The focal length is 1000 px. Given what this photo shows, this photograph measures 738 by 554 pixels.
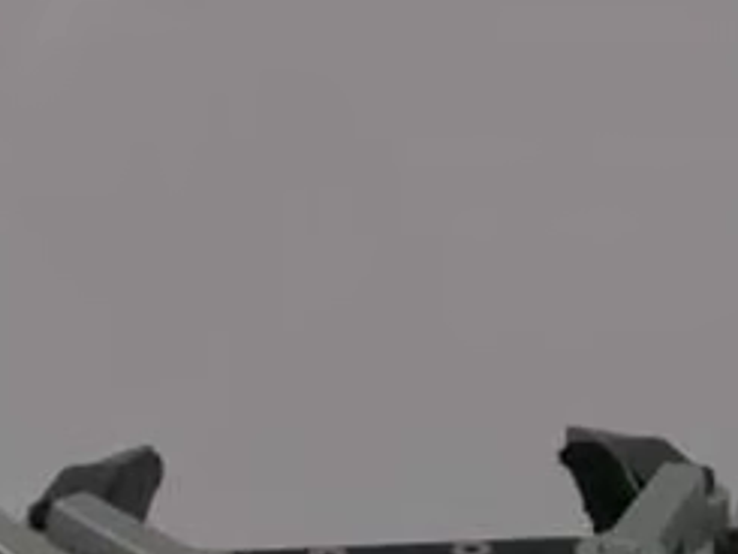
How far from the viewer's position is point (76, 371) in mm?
470

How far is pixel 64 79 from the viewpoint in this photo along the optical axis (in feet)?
1.465

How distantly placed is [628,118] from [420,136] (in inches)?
3.35

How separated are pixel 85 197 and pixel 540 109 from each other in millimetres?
208

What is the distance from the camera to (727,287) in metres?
0.415

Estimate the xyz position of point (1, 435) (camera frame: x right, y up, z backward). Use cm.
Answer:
(-18.0, -7.7, -48.3)

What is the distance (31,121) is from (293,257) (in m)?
0.139

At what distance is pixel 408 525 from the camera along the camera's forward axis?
45.7cm

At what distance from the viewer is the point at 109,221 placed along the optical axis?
1.490 feet

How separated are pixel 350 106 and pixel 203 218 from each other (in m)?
0.084

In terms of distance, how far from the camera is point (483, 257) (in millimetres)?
429

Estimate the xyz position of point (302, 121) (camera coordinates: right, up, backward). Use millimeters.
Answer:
(-29, 68, -431)

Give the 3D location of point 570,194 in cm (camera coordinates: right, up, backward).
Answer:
(8.3, 3.5, -41.9)

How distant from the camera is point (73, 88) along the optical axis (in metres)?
0.447

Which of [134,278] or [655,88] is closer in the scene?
[655,88]

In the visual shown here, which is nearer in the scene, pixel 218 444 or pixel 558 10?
pixel 558 10

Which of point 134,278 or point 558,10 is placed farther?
point 134,278

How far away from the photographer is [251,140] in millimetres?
436

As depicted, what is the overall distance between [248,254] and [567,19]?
169 mm

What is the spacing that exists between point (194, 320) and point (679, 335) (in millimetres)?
211

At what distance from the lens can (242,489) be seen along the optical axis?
1.529 feet
